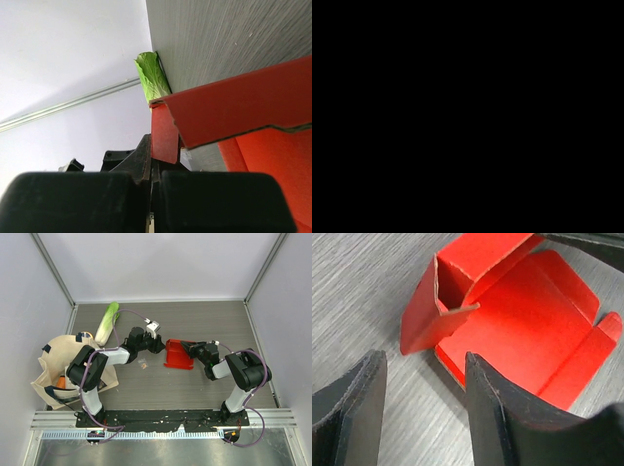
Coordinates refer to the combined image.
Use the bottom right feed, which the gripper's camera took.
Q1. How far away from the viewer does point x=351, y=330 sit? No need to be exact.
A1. 21 cm

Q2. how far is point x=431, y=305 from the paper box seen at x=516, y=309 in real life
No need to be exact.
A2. 12 cm

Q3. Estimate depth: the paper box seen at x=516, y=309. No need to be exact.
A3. 25 cm

